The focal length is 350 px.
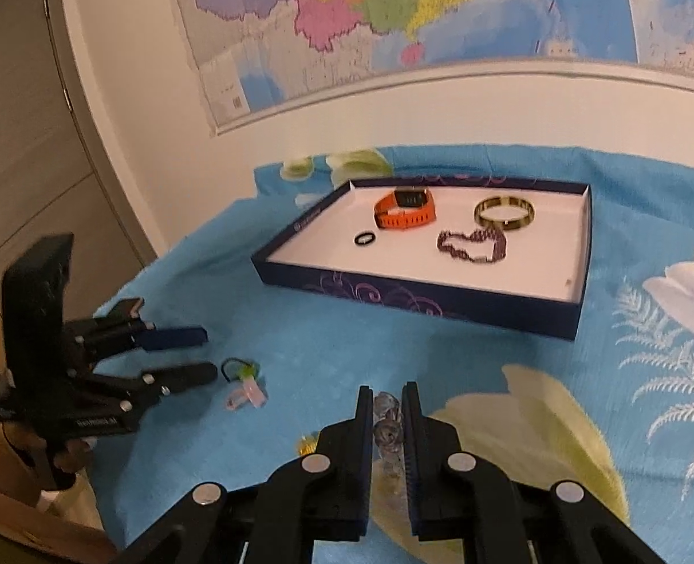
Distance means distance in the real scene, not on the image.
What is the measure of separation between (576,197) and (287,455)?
33.8 centimetres

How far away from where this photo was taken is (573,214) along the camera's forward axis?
290mm

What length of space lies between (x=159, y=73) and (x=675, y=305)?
3.489ft

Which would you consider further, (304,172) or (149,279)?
(304,172)

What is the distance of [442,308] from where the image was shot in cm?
23.5

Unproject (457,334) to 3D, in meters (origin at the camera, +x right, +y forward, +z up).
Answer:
(0.073, 0.224, -0.034)

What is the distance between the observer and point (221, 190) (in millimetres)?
839

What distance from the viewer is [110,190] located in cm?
112.0

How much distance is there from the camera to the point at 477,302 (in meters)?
0.212

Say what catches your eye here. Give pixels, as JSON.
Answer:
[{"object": "clear bead bracelet", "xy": [389, 429]}, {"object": "door", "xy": [11, 189]}]

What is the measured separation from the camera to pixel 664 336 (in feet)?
0.509

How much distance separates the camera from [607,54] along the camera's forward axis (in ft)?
0.776

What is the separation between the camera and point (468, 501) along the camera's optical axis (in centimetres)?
6.2

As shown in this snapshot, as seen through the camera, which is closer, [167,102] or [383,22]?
[383,22]

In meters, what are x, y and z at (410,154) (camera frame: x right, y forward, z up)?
(0.085, 0.461, 0.179)

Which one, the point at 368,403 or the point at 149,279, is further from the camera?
the point at 149,279

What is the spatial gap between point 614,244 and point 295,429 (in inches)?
11.48

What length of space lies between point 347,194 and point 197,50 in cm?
51.8
